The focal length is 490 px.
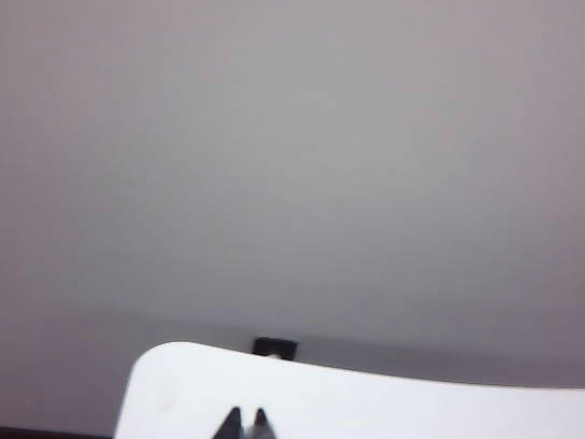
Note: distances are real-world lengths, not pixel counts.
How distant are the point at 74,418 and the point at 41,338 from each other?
0.249 meters

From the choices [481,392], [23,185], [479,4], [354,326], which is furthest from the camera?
[354,326]

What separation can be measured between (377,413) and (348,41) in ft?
1.613

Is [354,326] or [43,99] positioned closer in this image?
[43,99]

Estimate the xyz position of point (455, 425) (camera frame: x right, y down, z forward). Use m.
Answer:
(0.170, 0.215, 0.508)

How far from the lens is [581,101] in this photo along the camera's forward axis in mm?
748

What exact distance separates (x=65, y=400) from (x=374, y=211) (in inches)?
31.04

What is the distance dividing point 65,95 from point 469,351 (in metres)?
0.866

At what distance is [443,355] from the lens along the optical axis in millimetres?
994

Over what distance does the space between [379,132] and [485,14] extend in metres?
0.213

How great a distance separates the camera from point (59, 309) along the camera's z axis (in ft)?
3.028

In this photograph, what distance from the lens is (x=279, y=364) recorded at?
0.535m

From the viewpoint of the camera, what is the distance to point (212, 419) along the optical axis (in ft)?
1.503

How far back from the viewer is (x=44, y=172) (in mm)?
780

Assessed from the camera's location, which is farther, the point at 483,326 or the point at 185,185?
the point at 483,326

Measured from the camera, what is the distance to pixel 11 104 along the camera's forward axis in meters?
0.725

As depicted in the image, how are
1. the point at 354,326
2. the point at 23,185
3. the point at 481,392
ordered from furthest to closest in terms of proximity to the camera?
the point at 354,326 → the point at 23,185 → the point at 481,392

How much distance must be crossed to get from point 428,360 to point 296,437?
616 millimetres

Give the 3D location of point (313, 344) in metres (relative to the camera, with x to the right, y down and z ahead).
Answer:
(0.043, 0.254, 0.983)

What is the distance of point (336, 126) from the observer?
0.756 meters

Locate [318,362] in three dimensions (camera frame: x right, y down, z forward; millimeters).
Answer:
(55, 296, 1008)

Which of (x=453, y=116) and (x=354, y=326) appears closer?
(x=453, y=116)

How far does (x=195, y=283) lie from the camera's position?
89.9cm
